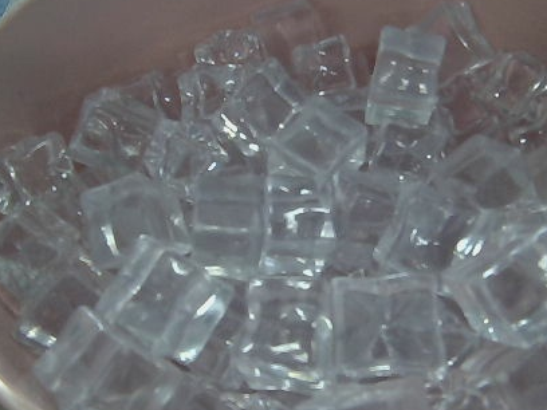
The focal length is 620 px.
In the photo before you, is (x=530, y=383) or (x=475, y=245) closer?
(x=530, y=383)

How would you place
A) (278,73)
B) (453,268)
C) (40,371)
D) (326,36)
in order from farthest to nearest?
(326,36)
(278,73)
(453,268)
(40,371)

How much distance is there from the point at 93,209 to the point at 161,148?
0.032 m

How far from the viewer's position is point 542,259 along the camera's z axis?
0.151m

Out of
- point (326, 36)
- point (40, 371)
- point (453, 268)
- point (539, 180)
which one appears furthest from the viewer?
point (326, 36)

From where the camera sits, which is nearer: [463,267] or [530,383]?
[530,383]

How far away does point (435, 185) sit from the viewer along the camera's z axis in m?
0.189

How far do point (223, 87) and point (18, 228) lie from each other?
95 mm

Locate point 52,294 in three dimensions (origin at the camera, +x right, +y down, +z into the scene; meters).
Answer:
(-0.054, 0.022, 0.150)

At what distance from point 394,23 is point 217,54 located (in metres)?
0.066

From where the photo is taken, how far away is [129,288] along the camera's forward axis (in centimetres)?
14.7

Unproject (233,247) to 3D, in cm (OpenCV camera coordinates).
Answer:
(-1.1, 1.2, 17.8)

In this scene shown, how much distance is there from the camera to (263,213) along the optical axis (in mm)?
182

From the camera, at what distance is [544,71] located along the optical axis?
8.08 inches

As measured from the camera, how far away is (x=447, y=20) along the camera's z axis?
22.0 cm

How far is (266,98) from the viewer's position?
0.674ft

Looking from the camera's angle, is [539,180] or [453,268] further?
[539,180]

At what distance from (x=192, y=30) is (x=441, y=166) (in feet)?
0.335

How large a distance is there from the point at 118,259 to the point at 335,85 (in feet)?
0.329

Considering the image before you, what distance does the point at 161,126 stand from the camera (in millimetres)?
196

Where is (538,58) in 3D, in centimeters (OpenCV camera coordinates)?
(8.7, -4.8, 20.9)

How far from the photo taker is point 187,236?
0.178 meters

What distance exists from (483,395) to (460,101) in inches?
4.44
